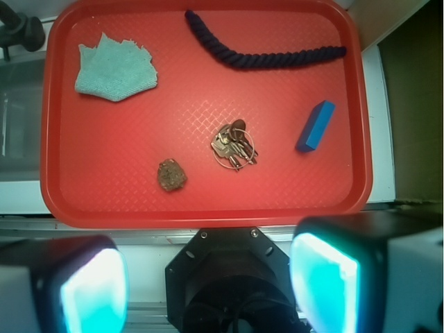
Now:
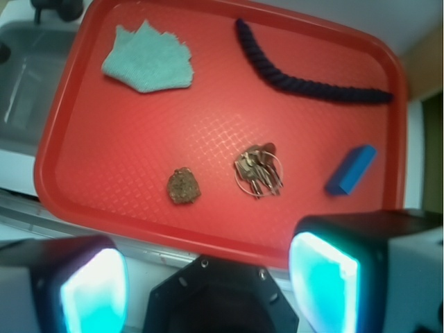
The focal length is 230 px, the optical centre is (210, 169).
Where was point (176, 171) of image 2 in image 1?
[160, 163]
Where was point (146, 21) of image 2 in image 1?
[103, 33]
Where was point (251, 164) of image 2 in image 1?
[225, 142]
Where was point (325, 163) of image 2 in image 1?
[292, 126]
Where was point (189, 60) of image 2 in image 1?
[150, 61]
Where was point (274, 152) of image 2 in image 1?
[244, 127]
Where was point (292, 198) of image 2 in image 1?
[268, 163]
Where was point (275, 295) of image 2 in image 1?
[270, 248]
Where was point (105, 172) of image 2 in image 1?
[102, 178]
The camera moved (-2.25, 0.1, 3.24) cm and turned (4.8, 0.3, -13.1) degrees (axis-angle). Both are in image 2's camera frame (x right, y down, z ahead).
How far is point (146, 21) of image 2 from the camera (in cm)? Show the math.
Same point in image 1: (103, 33)
Lens distortion: too large to triangulate
Depth by eye ≈ 27.2 cm
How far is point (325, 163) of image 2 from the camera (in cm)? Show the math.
Same point in image 1: (292, 126)
Lens distortion: small
With the camera's turn undone = (292, 126) rotated by (-4.8, -0.3, 13.1) degrees = (295, 165)
Disparity in x = 295 - 325 = -30 px
Pixels from centre = 295 - 210 = 85 px
Depth = (focal length * move right - pixels from centre * move ahead) / disparity = (230 * (-2.25) - 85 * 3.24) / (-30) = (-517.5 - 275.4) / (-30) = -792.9 / (-30) = 26.4 cm
